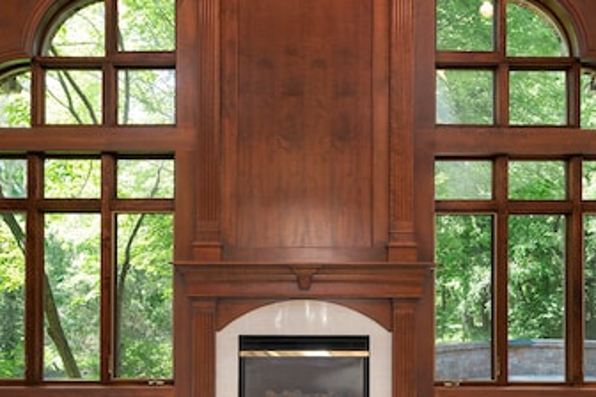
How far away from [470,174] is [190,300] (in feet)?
7.79

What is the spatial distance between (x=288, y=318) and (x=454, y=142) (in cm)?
185

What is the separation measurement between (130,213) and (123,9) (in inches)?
64.3

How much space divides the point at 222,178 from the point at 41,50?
71.5 inches

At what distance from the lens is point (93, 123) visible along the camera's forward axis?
6.82 m

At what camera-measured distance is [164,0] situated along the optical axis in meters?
6.87

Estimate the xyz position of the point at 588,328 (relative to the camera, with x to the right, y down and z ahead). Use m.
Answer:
(2.26, 1.02, 6.71)

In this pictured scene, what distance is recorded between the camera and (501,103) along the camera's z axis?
263 inches

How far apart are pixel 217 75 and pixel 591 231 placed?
3.17 m

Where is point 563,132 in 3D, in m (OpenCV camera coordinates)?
(2.05, -0.51, 6.65)

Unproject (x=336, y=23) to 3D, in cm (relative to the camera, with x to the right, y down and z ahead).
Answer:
(29, -134, 661)

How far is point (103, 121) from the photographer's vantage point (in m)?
6.70

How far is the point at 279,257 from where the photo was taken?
648cm

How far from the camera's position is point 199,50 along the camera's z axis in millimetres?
6604

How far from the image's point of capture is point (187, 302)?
6.55 meters

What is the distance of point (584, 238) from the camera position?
266 inches

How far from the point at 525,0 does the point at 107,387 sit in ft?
14.6

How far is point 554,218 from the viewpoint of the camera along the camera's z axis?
679cm
